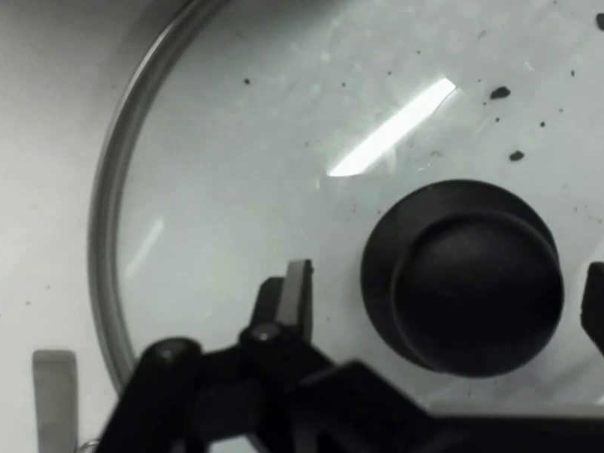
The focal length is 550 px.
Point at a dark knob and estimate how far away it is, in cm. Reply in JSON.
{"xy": [461, 280], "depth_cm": 16.1}
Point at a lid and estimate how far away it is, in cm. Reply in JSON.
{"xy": [361, 76], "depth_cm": 20.0}
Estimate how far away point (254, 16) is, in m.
0.20
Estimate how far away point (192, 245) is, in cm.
20.8
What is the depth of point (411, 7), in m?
0.20
